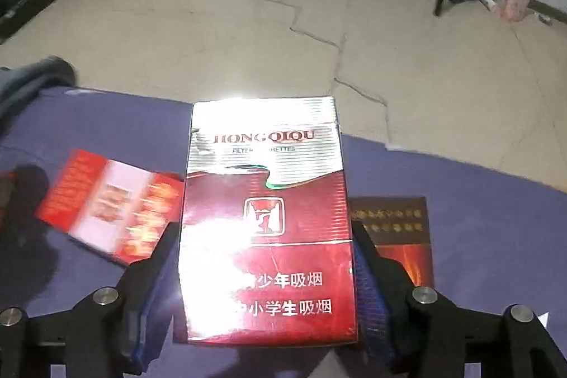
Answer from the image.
Question: Range to the red cigarette pack? Round it. Say it as you would aloud.
Answer: Four inches

Question: Does the red cigarette pack have a width larger than 0.92 inches?
Answer: Yep

